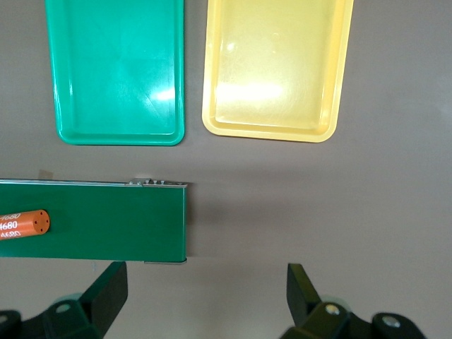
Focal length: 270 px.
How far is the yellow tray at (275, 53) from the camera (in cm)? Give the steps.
Real size ≈ 26.3 cm
Opposite edges: (205, 64), (342, 71)
Size in the image = √((342 - 205)² + (71 - 64)²) = 137 px
Depth = focal length × real size / size in the image = 270 × 26.3 / 137 = 51.8 cm
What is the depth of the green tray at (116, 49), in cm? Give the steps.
Real size ≈ 25.0 cm
Opposite edges: (52, 72), (183, 72)
Size in the image = 183 - 52 = 131 px
Depth = focal length × real size / size in the image = 270 × 25.0 / 131 = 51.5 cm
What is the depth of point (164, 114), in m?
0.556
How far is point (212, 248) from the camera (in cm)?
60.4
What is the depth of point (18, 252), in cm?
52.7
